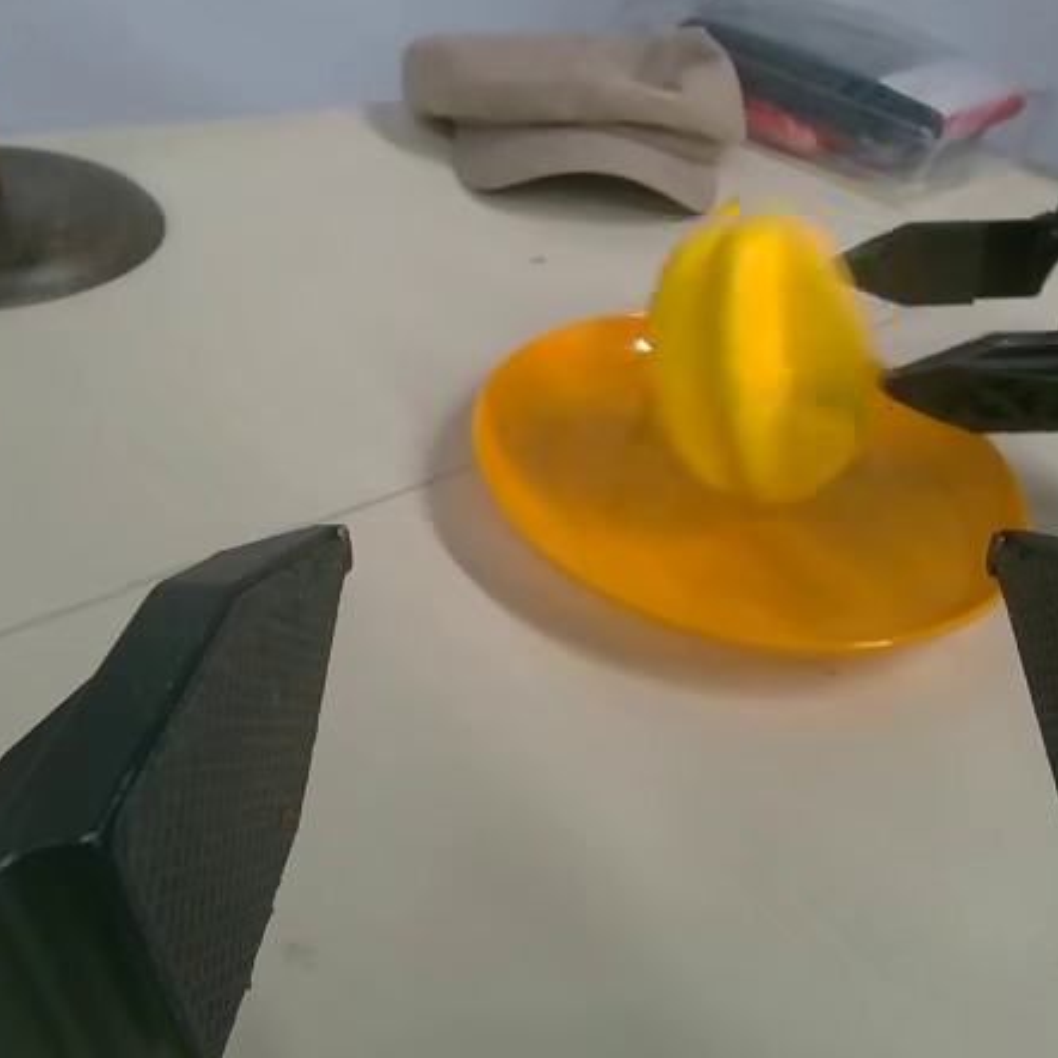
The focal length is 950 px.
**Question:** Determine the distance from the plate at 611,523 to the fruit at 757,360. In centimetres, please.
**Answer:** 7.8 cm

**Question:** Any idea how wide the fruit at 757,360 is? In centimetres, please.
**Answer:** 6.1 cm

